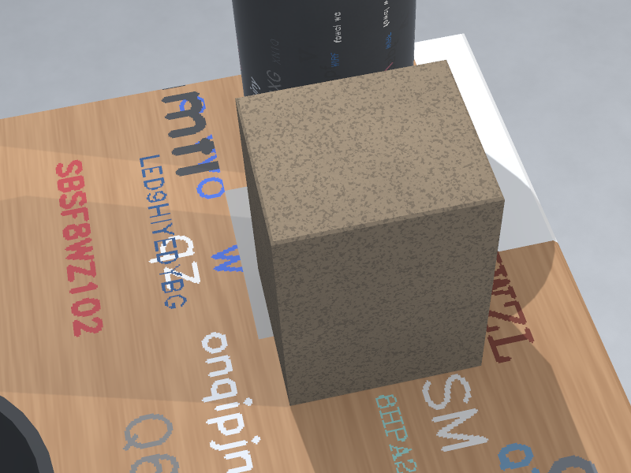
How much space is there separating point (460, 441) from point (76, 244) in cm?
16.0

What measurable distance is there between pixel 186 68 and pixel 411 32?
114.3 cm

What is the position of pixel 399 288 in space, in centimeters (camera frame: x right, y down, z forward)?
(2.5, 1.5, 34.2)

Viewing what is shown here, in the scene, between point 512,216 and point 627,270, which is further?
point 627,270

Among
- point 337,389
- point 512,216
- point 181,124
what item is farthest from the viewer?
point 181,124

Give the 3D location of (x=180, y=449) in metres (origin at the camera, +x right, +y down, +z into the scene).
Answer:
(-0.044, 0.070, 0.375)

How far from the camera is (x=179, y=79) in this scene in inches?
59.61

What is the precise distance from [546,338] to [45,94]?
1213mm

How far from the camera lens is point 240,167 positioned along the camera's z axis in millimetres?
449

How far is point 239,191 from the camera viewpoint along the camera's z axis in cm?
44.2

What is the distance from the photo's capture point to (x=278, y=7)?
37.8cm

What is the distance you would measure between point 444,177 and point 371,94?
1.53 inches

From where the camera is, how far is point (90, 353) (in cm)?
40.0

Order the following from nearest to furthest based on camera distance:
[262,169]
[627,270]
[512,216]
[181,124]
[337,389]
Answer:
[262,169]
[337,389]
[512,216]
[181,124]
[627,270]

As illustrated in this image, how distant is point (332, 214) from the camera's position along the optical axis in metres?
0.32

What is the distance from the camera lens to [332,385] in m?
0.38

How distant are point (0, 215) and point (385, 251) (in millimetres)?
181

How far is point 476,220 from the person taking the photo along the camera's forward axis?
1.063ft

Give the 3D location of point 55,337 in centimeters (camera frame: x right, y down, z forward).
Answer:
(-9.2, 3.5, 40.4)

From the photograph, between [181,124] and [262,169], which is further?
[181,124]

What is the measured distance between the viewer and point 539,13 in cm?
156.4

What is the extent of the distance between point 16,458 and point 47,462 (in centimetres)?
2.5
